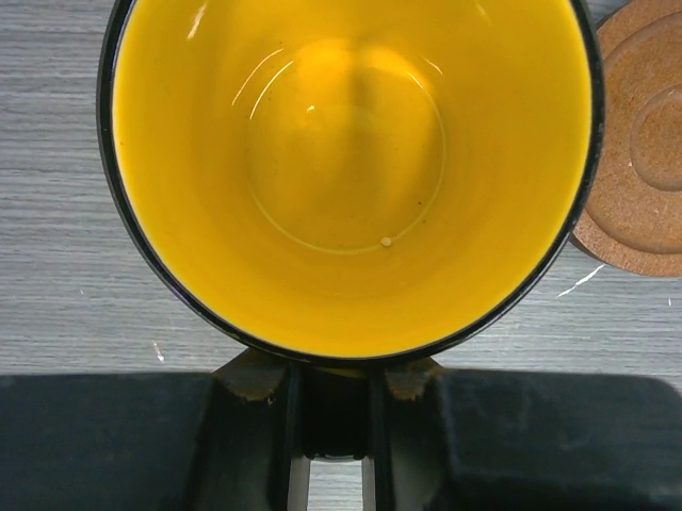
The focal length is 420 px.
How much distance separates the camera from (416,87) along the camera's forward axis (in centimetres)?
14.1

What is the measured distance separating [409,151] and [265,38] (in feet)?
0.20

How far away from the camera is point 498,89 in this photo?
102mm

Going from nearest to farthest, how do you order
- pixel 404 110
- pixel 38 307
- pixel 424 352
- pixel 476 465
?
pixel 476 465
pixel 424 352
pixel 404 110
pixel 38 307

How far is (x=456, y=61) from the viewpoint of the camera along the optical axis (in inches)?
4.45

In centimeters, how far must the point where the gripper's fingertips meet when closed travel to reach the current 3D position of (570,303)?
10.7

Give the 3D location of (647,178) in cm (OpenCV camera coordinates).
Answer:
(12.1, -3.1, 16.3)

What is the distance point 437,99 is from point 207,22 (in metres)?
0.08

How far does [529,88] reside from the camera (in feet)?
0.30

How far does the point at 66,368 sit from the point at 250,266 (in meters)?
0.14

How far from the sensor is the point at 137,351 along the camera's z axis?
0.18m

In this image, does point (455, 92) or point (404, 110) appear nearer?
point (455, 92)

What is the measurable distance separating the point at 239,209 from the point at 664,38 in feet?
0.53

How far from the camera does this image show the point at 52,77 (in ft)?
0.51

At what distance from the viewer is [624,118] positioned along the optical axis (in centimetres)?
15.6

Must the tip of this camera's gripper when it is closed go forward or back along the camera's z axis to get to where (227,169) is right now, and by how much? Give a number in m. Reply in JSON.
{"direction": "back", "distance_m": 0.029}

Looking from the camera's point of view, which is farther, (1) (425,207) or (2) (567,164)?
(1) (425,207)

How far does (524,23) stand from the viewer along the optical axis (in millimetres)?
85

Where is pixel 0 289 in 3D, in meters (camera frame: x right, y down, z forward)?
(-0.143, 0.013, 0.173)

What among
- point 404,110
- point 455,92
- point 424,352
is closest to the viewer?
point 424,352

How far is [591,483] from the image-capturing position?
1.17 inches

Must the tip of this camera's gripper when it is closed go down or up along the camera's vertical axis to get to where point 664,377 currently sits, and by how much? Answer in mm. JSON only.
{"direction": "down", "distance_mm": 38}

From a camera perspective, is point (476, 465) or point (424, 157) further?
point (424, 157)

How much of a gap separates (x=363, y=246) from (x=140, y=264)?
0.310 ft

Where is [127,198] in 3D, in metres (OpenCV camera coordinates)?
(-0.041, -0.011, 0.079)

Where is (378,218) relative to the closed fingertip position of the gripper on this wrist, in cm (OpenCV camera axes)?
(1.6, -3.1, 0.1)

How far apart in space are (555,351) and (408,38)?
0.478 feet
